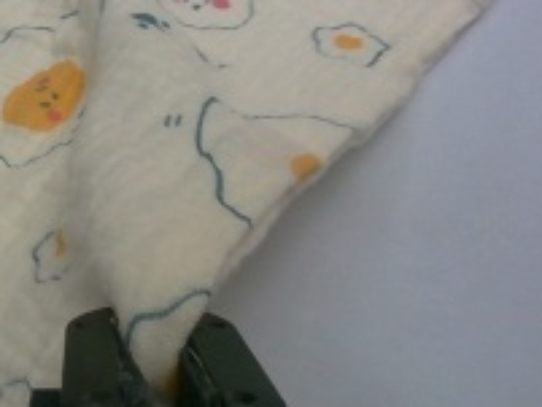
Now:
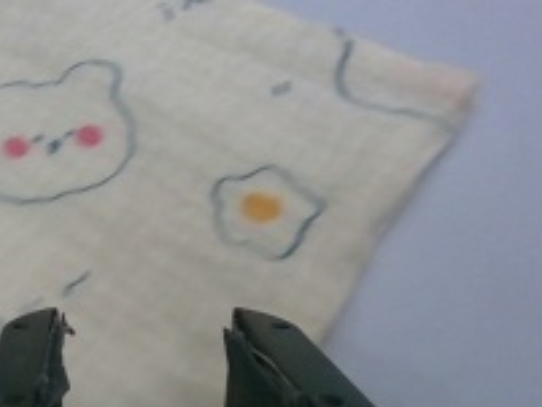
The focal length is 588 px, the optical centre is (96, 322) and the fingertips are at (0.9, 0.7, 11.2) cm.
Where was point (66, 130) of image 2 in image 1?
[203, 1]
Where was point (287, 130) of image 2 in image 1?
[362, 5]
